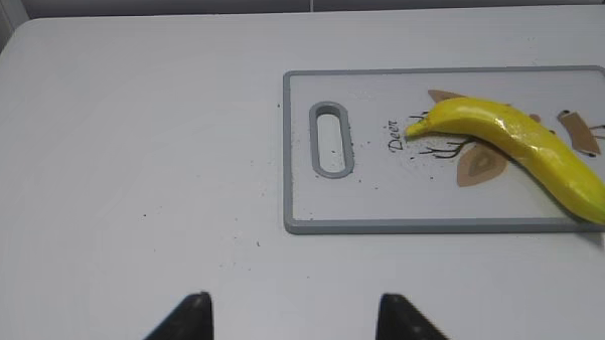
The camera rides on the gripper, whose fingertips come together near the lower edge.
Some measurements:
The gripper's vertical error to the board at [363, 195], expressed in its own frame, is 8 cm down.
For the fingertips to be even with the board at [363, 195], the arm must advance 32 cm.
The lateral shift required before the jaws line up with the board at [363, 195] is 7 cm to the right.
